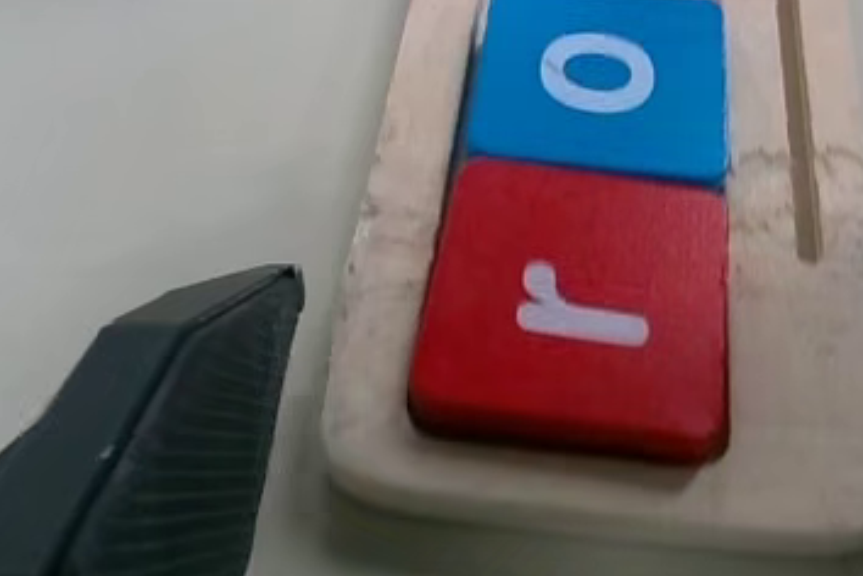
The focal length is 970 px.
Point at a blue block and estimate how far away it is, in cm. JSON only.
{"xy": [600, 79], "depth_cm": 11.1}
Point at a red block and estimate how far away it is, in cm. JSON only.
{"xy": [574, 330], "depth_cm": 9.2}
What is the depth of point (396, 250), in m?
0.101
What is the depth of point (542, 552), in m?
0.092
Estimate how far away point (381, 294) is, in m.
0.098
